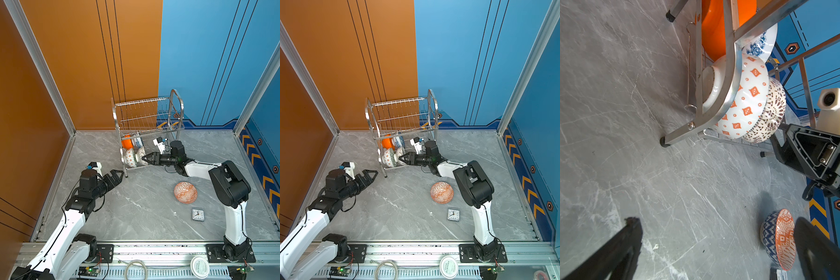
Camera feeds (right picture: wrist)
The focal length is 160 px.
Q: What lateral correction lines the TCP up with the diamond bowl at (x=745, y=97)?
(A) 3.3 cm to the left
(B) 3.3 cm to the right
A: (B) 3.3 cm to the right
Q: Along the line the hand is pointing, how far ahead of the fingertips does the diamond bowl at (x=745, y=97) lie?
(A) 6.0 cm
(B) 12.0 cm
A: (B) 12.0 cm
